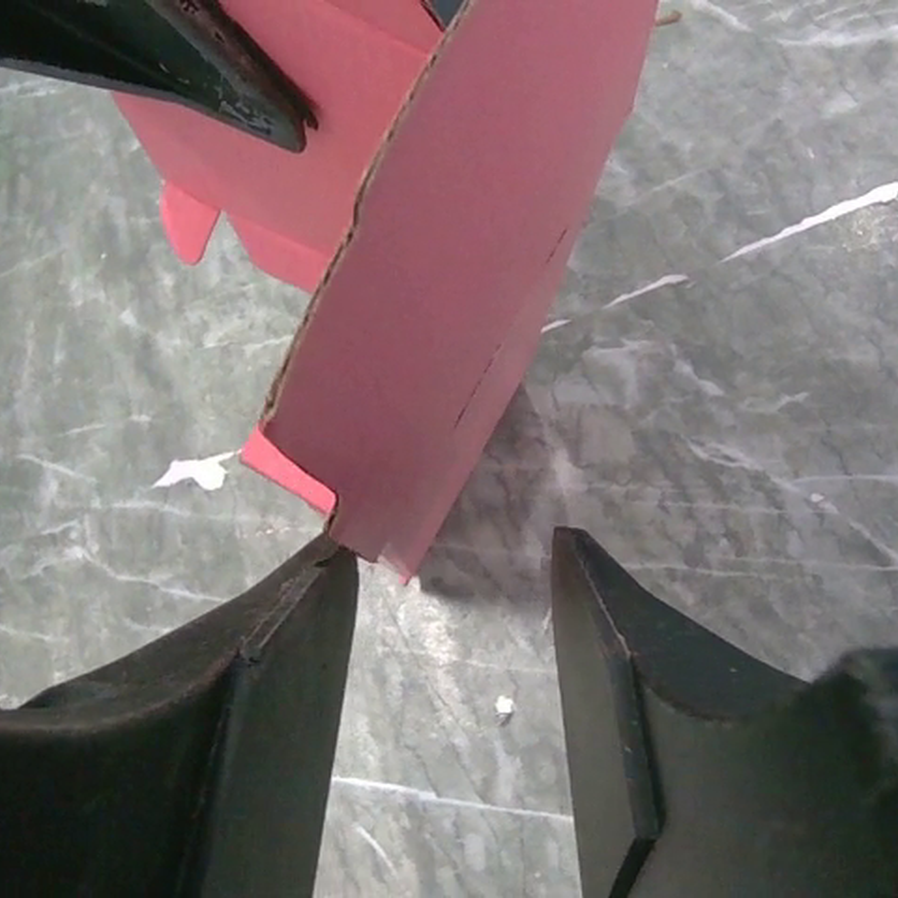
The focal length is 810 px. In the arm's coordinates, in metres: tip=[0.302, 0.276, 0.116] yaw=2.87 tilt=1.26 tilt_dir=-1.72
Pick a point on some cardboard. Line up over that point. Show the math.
Cardboard: pixel (416, 345)
Going straight down, the gripper lands at: (456, 547)
Gap right in the image ≈ 0.010 m (measured parallel to the ground, though from here the point appears left of the landing spot)
Gap up in the image ≈ 0.018 m
Image right, in the arm's axes = (cos(yaw), sin(yaw)) = (cos(2.87), sin(2.87)) = (-0.963, 0.268)
Image up, in the arm's axes = (-sin(yaw), cos(yaw)) = (-0.268, -0.963)
Move = gap right × image right + gap up × image up = 0.010 × (-0.963, 0.268) + 0.018 × (-0.268, -0.963) = (-0.014, -0.015) m
New position = tip + move = (0.302, 0.276) + (-0.014, -0.015) = (0.288, 0.261) m
Distance to move = √((-0.014)² + (-0.015)²) = 0.021 m
Lined up before moving (within 0.02 m)? 0.021 ≥ 0.02, so no
